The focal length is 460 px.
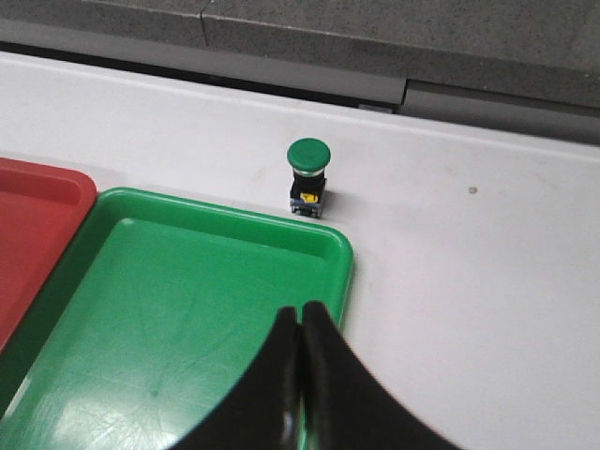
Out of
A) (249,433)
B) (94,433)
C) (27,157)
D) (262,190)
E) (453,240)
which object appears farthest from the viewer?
(27,157)

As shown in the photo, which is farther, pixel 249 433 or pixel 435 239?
pixel 435 239

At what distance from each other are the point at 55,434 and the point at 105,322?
0.293ft

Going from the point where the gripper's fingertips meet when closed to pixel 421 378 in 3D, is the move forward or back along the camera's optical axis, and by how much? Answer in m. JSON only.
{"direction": "forward", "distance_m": 0.249}

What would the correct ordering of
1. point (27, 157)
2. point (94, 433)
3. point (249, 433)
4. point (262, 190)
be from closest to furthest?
1. point (249, 433)
2. point (94, 433)
3. point (262, 190)
4. point (27, 157)

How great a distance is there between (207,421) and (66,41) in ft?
2.073

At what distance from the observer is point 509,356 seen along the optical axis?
376 millimetres

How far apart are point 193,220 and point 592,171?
1.348 feet

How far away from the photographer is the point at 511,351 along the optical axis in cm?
37.8

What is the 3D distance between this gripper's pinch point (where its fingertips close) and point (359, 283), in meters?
0.303

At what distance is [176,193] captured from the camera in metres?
0.474

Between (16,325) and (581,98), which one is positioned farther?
(581,98)

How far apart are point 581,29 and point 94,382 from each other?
1.821 feet

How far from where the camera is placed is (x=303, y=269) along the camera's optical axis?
420 millimetres

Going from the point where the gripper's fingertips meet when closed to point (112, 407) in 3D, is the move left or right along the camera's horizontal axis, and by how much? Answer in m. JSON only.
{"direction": "left", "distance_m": 0.143}

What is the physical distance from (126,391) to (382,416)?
13.55 inches

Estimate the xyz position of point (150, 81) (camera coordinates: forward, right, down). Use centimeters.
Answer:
(57.9, -18.3, -16.6)

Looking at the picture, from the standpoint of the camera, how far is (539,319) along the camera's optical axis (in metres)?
0.393

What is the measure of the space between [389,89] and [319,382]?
1.601ft

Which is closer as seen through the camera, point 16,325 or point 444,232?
point 16,325

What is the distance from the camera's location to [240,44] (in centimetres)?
50.5

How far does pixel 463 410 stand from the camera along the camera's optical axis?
0.352 meters

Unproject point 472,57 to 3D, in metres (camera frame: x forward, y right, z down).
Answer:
(0.448, 0.169, -0.151)

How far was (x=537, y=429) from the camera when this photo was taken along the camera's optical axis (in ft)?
1.127

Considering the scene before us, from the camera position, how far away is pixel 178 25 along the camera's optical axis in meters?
0.505

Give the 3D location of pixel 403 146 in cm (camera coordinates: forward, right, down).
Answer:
(50.8, 11.7, -7.4)

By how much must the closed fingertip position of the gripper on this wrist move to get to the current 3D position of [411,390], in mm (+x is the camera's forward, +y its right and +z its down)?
(244, 85, 105)
